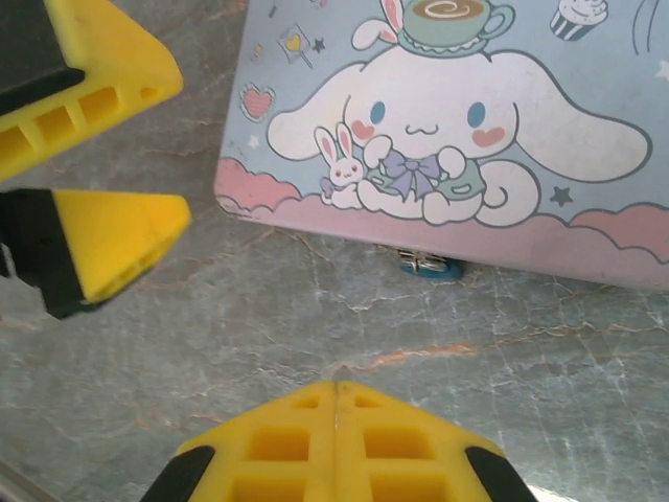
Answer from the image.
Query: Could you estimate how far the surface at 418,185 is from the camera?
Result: 5.4 in
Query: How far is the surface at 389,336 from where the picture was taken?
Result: 8.5 in
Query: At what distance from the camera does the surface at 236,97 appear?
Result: 7.0 in
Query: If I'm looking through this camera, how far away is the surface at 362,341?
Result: 8.7 in
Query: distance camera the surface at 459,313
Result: 7.9 in
